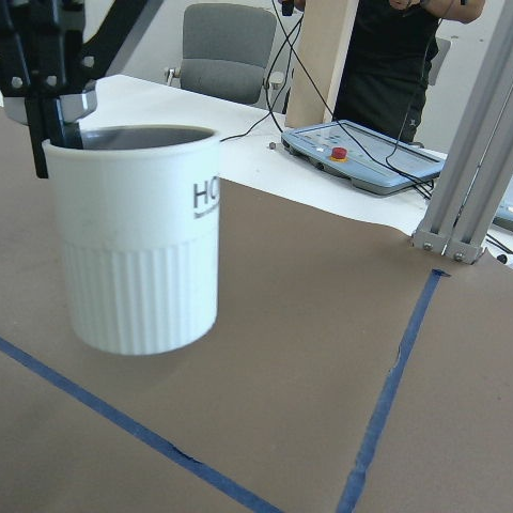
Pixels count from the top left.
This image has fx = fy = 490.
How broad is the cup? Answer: 7.7 centimetres.
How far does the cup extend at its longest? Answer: 12.2 centimetres.
